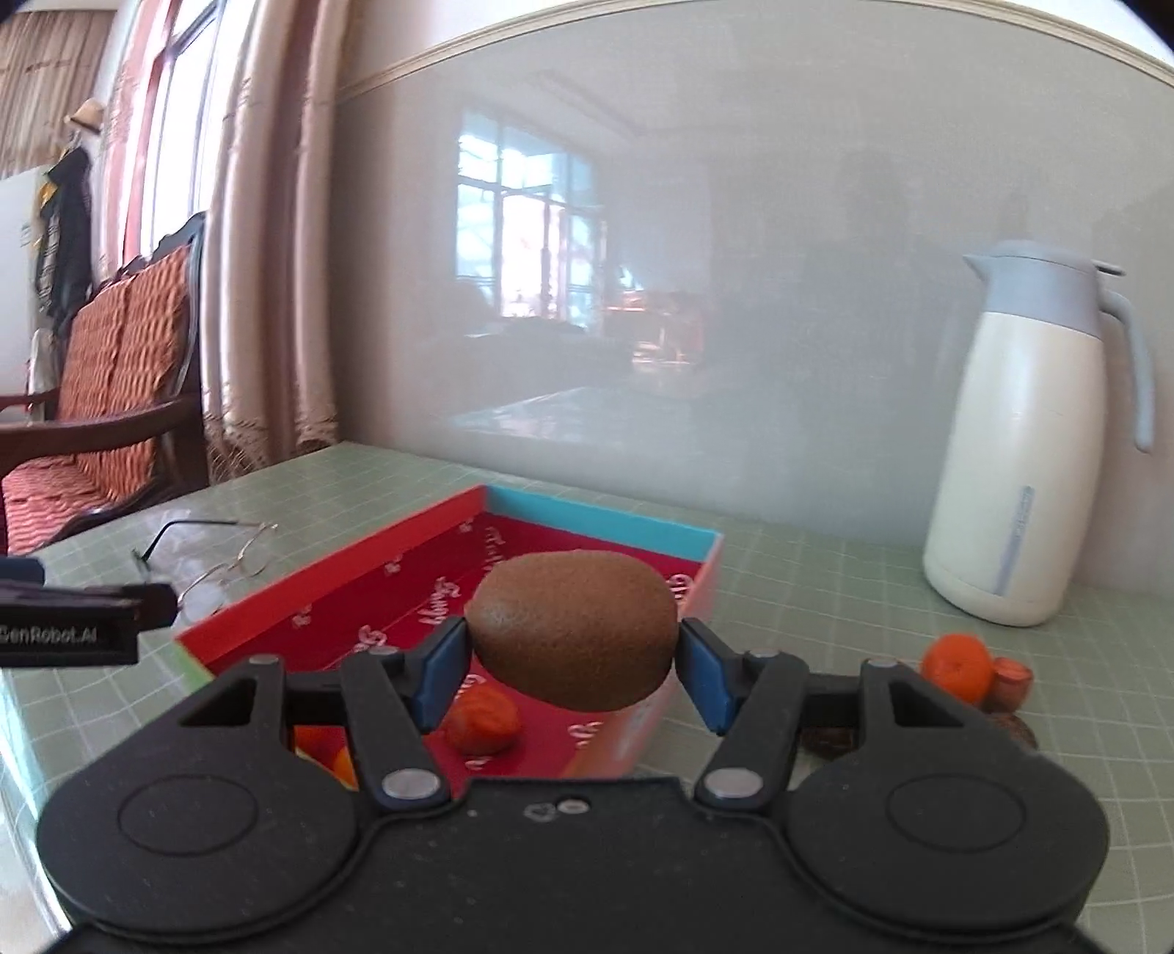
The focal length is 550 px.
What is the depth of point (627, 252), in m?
0.483
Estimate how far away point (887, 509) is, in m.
0.428
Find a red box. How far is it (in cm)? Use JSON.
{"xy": [393, 584], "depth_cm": 29.4}
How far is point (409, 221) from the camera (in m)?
0.597
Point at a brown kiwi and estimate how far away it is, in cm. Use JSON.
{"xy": [577, 627], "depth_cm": 11.1}
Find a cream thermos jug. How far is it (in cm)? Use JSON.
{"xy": [1017, 492], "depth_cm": 26.2}
